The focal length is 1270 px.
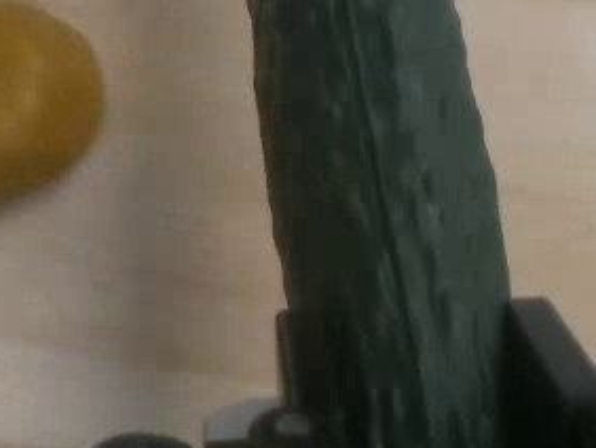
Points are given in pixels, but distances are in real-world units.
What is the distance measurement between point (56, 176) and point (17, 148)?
0.059 ft

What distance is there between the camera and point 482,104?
35.0cm

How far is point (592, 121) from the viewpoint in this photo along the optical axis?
1.157 ft

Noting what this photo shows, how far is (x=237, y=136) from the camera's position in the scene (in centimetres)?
34.4

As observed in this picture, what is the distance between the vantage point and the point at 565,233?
1.127 ft

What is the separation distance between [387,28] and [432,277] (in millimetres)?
39

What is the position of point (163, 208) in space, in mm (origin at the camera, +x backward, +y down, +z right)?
(-337, -4, -35)

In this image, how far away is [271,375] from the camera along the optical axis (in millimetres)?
323

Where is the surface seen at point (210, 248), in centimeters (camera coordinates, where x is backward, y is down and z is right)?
(-33.5, 0.6, -2.3)

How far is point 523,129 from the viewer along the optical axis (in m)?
0.35

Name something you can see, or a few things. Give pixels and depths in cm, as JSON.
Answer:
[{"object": "cucumber", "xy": [373, 146], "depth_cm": 18.1}]

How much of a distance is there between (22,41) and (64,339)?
0.257ft

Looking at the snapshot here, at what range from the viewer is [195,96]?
0.35 metres

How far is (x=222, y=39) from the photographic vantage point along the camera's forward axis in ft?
1.15

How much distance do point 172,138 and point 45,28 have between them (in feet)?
0.18
